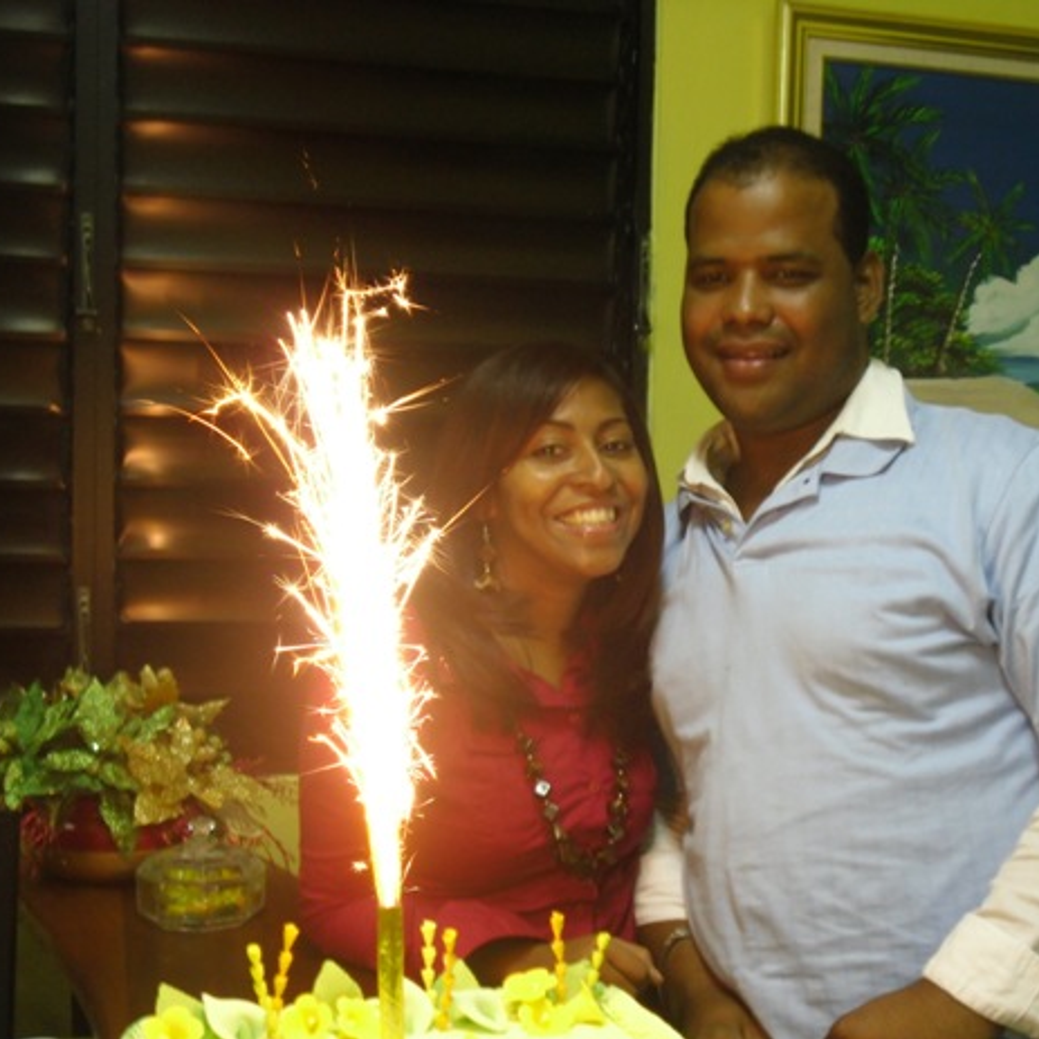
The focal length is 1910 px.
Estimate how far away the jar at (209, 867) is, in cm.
195.0
